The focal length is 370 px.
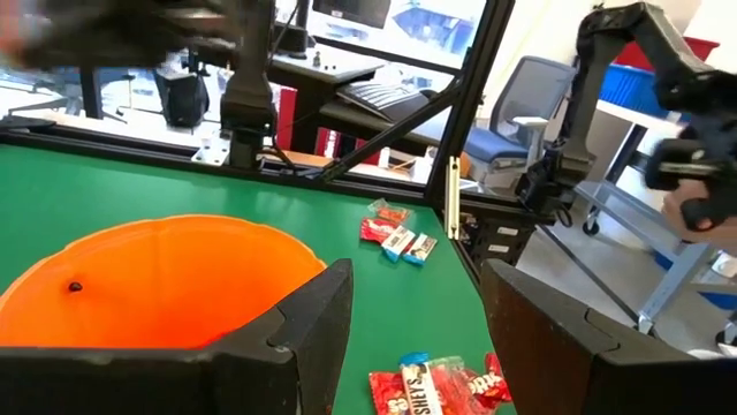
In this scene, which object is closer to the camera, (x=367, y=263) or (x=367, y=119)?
(x=367, y=263)

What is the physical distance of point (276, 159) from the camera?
0.709 meters

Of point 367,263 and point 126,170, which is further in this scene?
point 126,170

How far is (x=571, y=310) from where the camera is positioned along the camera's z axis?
7.0 centimetres

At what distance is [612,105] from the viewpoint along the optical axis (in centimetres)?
206.5

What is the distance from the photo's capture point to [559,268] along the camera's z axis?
2351mm

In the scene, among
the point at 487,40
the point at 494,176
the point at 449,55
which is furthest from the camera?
the point at 449,55

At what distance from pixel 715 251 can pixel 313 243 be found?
193.5cm

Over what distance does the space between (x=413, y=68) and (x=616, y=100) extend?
1724 mm

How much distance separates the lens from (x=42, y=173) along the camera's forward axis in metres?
0.523

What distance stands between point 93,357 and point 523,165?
115.70 inches

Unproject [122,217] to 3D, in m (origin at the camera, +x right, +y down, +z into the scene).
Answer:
(-0.324, 0.008, 0.481)

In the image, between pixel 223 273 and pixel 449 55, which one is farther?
pixel 449 55

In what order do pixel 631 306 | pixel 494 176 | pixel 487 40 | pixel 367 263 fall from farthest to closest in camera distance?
1. pixel 494 176
2. pixel 631 306
3. pixel 487 40
4. pixel 367 263

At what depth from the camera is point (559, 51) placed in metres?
3.025

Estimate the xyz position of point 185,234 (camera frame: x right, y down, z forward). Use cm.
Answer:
(-14.1, 1.8, 28.2)

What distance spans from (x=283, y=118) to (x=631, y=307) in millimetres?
2180

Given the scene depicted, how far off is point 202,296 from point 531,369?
28.7 cm

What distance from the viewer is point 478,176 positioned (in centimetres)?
272.2

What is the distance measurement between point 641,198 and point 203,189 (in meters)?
2.831

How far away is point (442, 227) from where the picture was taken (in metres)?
0.663

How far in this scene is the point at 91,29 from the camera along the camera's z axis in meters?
0.225

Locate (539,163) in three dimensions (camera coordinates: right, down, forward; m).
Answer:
(0.343, -0.099, 0.761)
